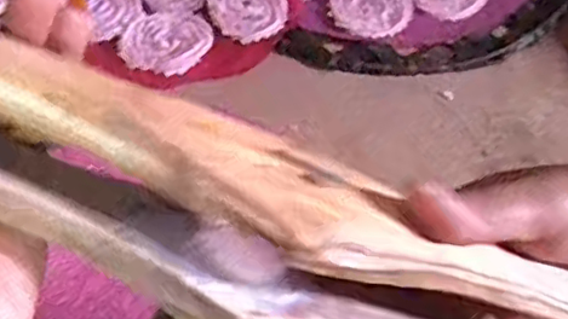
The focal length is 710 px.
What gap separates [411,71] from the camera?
66.7 centimetres

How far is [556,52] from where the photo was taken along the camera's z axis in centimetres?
69.5

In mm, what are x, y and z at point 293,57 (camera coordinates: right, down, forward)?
(6, -89, 655)

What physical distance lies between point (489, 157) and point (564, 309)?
0.35 meters

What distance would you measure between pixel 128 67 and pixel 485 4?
0.34 meters

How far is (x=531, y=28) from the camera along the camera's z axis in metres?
0.70

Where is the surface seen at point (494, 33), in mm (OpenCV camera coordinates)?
(190, -113, 706)

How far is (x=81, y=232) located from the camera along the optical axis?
219 millimetres

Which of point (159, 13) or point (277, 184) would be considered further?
point (159, 13)

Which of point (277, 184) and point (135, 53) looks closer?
point (277, 184)

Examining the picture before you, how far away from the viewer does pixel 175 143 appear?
0.21 meters

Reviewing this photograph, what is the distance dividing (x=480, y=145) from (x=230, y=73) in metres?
0.22

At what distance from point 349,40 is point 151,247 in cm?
48.1

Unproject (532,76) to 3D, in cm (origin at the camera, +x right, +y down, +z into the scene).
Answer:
(21.5, -7.0, 67.6)

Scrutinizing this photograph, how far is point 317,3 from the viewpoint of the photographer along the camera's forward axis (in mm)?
700

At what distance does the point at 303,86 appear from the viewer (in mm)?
632

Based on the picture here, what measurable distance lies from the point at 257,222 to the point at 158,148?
0.04 meters

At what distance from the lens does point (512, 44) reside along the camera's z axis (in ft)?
2.29

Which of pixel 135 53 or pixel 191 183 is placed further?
pixel 135 53

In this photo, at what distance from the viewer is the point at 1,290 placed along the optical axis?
0.22 metres

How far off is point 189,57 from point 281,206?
441 millimetres
